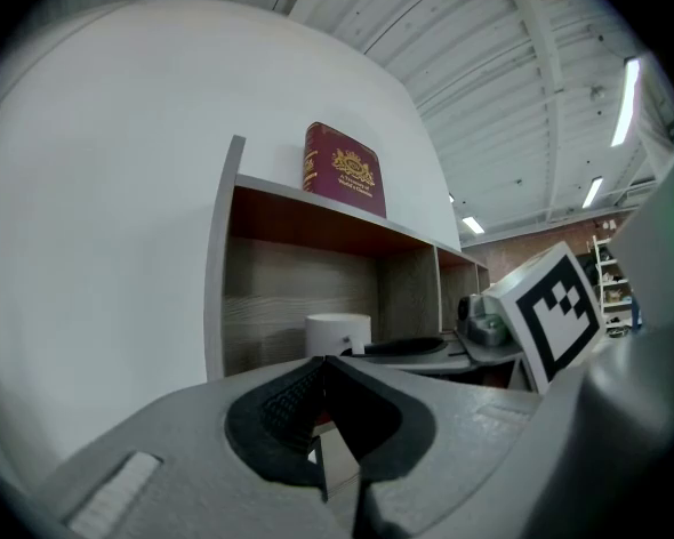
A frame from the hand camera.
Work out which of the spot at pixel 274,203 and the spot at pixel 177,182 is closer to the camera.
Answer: I'd say the spot at pixel 274,203.
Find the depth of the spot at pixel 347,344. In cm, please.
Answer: Estimated at 17 centimeters.
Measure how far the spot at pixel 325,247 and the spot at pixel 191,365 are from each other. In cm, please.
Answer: It comes to 27 centimeters.
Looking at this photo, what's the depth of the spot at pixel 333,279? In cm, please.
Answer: Somewhere near 31 centimeters.
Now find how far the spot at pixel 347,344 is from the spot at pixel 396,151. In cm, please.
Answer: I get 67 centimeters.
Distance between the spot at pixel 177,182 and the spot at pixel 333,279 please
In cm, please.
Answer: Roughly 30 centimeters in a straight line.
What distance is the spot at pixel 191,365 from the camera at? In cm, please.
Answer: The camera is 16 centimeters from the spot at pixel 191,365.
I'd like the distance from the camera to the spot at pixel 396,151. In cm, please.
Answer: Maybe 55 centimeters.
